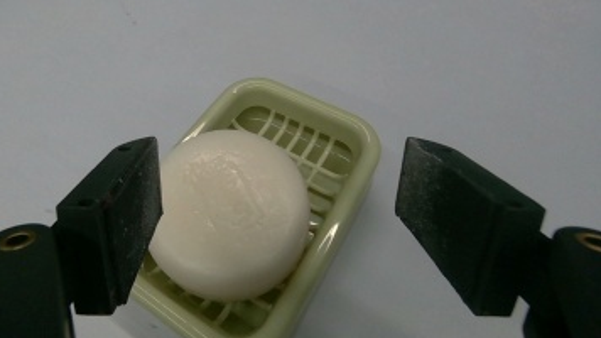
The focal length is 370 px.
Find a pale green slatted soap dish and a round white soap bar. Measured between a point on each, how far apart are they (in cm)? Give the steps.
Pale green slatted soap dish: at (351, 156), depth ≈ 17.9 cm
Round white soap bar: at (230, 213), depth ≈ 13.2 cm
Gap across the image ≈ 6.0 cm
Depth gap = 17.9 - 13.2 = 4.7 cm
Straight-line distance = sqrt(gap across the image^2 + depth gap^2) = sqrt(6.0^2 + 4.7^2) = 7.6 cm
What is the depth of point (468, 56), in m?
0.24
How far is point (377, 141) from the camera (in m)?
0.17
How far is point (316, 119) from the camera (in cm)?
18.4
